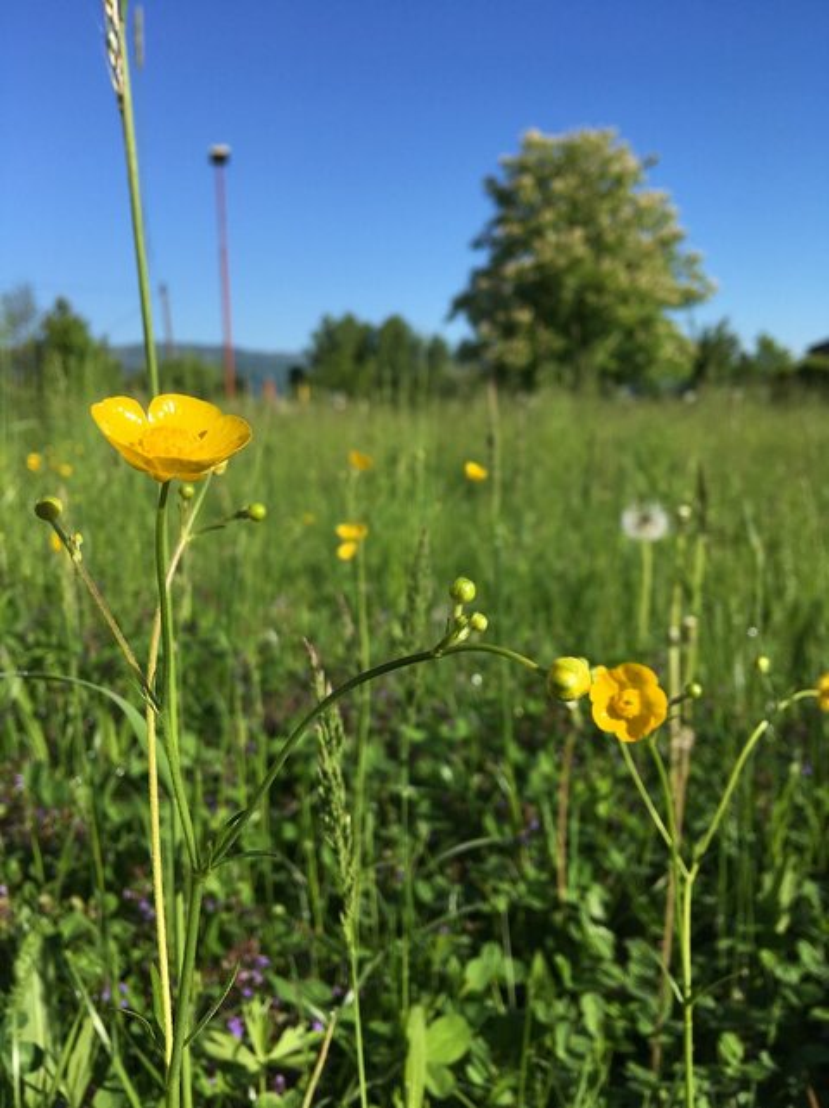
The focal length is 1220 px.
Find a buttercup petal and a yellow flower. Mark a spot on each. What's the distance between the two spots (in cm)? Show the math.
Buttercup petal: pixel (183, 412), depth ≈ 20.2 cm
Yellow flower: pixel (171, 434), depth ≈ 19.8 cm
Gap in the image plane ≈ 0.4 cm
Depth gap = 20.2 - 19.8 = 0.4 cm
Distance = sqrt(gap in the image plane^2 + depth gap^2) = sqrt(0.4^2 + 0.4^2) = 0.6 cm
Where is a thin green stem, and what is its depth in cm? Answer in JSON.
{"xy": [170, 674], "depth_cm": 19.2}
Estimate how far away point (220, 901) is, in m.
0.268
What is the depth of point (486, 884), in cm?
28.5
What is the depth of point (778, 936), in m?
0.269
